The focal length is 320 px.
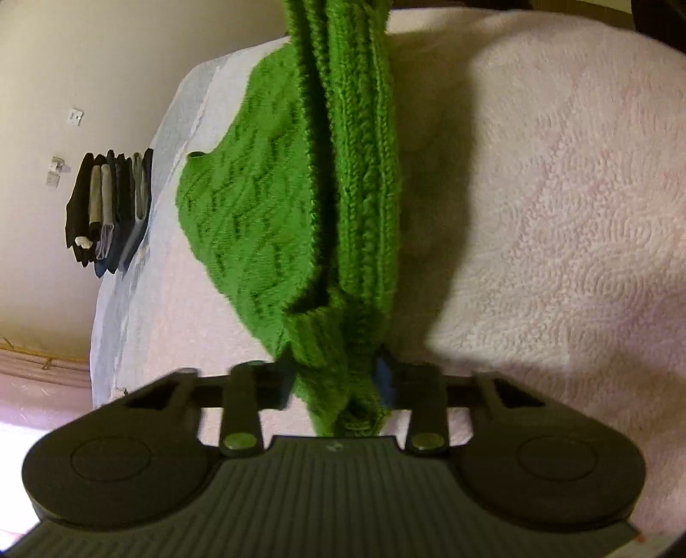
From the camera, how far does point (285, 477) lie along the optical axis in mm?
53

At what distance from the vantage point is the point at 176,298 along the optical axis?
427mm

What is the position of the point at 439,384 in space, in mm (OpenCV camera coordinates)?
(30, 32, 87)

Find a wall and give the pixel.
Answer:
(86,65)

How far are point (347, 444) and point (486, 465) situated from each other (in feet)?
0.100

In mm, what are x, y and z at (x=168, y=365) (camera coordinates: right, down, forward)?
(-247, 131, 406)

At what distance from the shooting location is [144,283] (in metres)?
0.592

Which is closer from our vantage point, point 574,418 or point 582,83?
point 574,418

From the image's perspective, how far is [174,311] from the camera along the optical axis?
425mm

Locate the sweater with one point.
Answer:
[257,214]

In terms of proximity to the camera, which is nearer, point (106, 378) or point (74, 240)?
point (74, 240)

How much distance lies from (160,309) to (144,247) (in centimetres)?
28.0

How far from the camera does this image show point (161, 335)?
451 millimetres

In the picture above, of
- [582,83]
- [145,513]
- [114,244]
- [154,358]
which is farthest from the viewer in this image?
[114,244]

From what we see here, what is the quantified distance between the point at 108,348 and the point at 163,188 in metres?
0.587

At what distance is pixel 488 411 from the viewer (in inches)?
2.76

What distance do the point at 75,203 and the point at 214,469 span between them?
2.977ft

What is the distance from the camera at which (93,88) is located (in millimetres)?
972

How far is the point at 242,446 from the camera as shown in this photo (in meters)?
0.061
